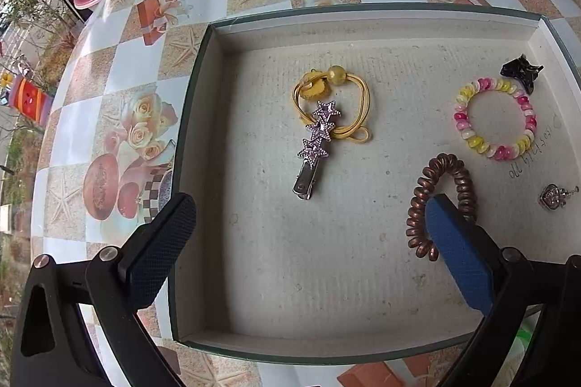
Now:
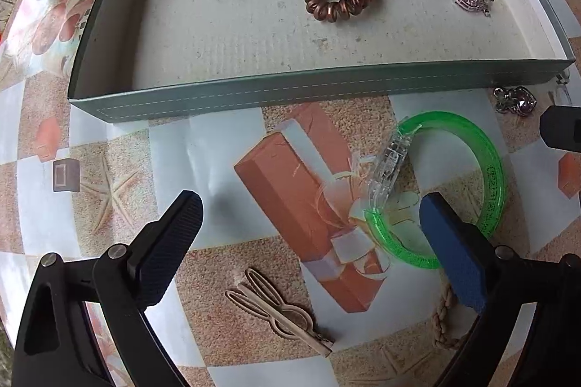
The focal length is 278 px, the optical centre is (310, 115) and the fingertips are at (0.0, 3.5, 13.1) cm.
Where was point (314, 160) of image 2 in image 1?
[402, 370]
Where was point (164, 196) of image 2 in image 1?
out of view
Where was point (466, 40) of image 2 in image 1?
[542, 244]
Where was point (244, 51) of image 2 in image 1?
[346, 289]
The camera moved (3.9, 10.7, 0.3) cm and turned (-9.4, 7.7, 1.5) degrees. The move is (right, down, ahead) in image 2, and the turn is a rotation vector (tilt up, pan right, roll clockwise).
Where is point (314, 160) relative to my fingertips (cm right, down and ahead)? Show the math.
Same point in image 1: (402, 370)
Lens distortion: too large to triangulate
Estimated depth ≈ 12.8 cm
Right of the camera = (x − centre x) × depth / focal length = (314 − 310) × 12.8 / 278 = 0.2 cm
Down from the camera = (y − centre y) × depth / focal length = (160 − 115) × 12.8 / 278 = 2.1 cm
Offset = (right, down, depth) − fingertips = (0.2, 2.1, 12.8) − (0.0, 3.5, 13.1) = (0.2, -1.4, -0.3) cm
Between the fingers? maybe
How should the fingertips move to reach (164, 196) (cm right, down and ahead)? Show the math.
Same point in image 1: out of view, so can't triangulate
Estimated depth ≈ 12.0 cm
Right of the camera ≈ -7.3 cm
Down from the camera ≈ 4.0 cm
Offset = (right, down, depth) − fingertips = (-7.3, 4.0, 12.0) − (0.0, 3.5, 13.1) = (-7.3, 0.5, -1.1) cm
Between the fingers? no
